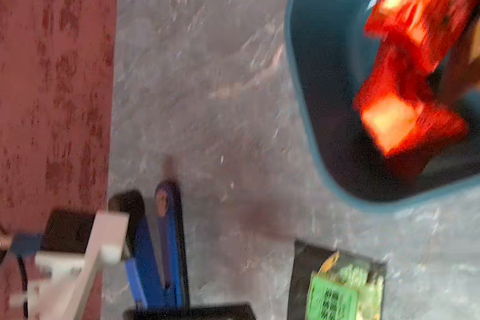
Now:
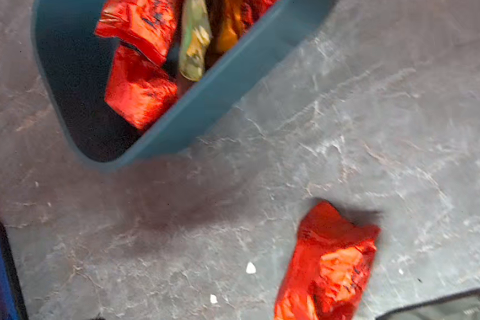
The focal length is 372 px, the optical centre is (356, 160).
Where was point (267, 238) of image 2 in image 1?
out of view
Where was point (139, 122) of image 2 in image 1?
[389, 148]
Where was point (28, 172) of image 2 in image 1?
[214, 143]
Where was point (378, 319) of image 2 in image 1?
out of view
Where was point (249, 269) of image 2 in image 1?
out of view
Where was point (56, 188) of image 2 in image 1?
[243, 172]
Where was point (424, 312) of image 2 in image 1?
out of view
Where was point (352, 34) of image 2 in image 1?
out of view
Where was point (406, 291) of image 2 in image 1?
out of view
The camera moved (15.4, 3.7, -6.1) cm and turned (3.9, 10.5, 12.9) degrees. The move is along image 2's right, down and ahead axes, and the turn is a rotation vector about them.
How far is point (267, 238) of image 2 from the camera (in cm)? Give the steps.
In image 1: out of view, so can't triangulate
Estimated depth ≈ 29.7 cm
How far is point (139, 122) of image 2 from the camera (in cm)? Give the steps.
In image 1: (389, 148)
Lens distortion: small
Without the rotation = (389, 148) rotated by (-3.9, -10.5, -12.9) degrees = (321, 174)
Parallax in x = 321 - 139 = 182 px
Pixels from centre = 321 - 356 = -35 px
Depth = (focal length × move right - pixels from centre × move ahead) / parallax = (372 × 15.4 - (-35) × (-6.1)) / 182 = (5728.8 - 213.5) / 182 = 5515.3 / 182 = 30.3 cm
